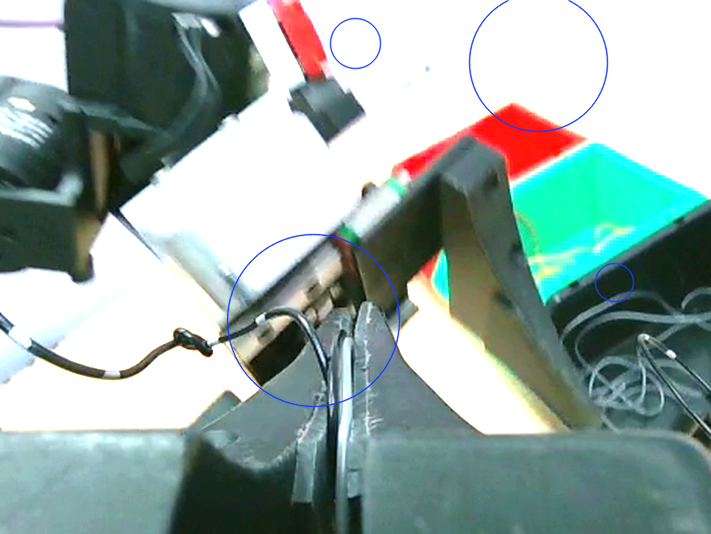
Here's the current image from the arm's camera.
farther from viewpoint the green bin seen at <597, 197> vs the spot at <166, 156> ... green bin seen at <597, 197>
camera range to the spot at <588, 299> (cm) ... 41
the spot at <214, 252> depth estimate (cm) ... 13
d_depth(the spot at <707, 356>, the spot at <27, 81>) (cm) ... 15
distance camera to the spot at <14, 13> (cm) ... 62
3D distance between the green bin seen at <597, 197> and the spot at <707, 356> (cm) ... 17
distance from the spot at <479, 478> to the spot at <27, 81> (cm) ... 28
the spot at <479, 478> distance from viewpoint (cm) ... 3
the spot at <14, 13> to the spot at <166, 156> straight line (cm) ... 52
